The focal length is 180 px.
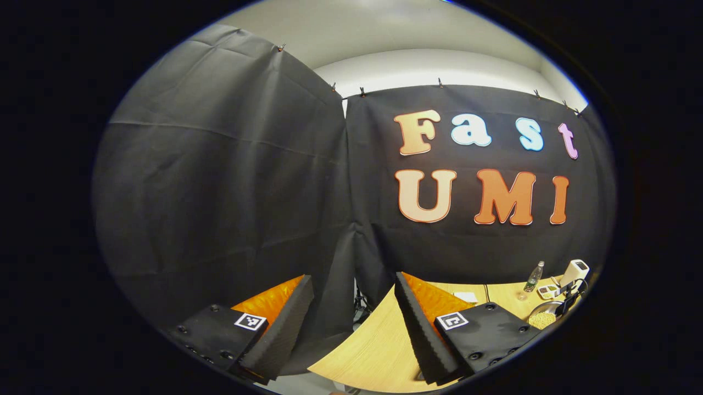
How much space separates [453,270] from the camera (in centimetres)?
70.0

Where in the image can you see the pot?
[544,316]

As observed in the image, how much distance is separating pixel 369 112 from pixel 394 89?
0.767 ft

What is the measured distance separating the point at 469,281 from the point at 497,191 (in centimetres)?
51.2

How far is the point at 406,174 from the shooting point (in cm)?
81.3

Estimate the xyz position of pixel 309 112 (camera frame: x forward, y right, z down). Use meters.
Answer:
(0.725, -0.214, -0.483)

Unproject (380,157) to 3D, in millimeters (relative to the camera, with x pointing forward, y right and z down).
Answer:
(902, 142, -260)

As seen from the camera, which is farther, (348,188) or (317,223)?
(348,188)

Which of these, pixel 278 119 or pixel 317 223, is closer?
pixel 278 119

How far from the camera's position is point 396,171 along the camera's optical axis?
33.10 inches

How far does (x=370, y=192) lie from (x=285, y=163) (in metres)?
0.494

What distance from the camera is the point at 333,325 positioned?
822mm

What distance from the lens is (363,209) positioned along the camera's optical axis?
0.972m

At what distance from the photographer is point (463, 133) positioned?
2.162 ft

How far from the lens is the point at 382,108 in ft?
2.860

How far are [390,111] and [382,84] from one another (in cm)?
30.2

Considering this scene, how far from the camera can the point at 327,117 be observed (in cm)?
84.4

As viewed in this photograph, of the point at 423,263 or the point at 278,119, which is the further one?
the point at 423,263
